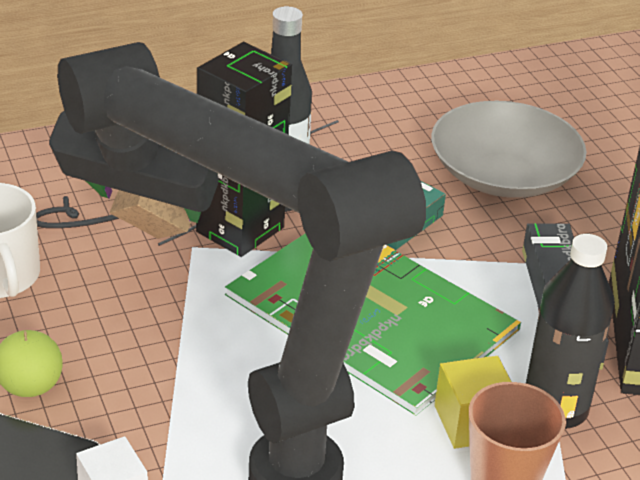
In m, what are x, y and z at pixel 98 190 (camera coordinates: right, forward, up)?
(-0.219, 1.466, 0.049)

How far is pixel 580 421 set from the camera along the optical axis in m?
1.39

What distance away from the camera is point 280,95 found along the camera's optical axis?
4.883 feet

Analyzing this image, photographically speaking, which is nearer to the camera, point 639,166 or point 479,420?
point 479,420

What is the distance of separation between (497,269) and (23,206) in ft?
1.64

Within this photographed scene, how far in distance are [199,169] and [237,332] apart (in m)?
0.20

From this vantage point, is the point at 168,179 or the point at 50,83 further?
the point at 50,83

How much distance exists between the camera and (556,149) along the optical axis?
5.664 ft

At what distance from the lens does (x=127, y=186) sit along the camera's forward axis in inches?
54.52

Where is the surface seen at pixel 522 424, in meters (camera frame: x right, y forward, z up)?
(0.180, 1.319, -0.164)

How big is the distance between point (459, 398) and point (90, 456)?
33.1 cm

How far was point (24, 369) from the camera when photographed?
1349 mm

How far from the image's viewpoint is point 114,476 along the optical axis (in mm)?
1250

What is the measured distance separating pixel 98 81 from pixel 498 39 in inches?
100.25

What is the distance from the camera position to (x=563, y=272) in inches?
51.70

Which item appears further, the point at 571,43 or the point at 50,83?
the point at 50,83

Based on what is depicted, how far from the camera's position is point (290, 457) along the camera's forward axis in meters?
1.26
